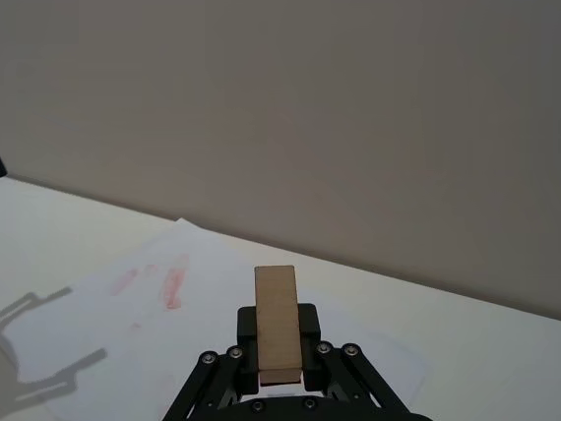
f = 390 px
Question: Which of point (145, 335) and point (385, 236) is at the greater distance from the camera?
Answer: point (385, 236)

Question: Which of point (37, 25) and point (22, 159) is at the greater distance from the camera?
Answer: point (22, 159)

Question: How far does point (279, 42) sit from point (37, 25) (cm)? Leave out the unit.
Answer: 26.0

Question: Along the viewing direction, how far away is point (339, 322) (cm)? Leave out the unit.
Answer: 34.4

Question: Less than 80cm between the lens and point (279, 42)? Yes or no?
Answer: Yes

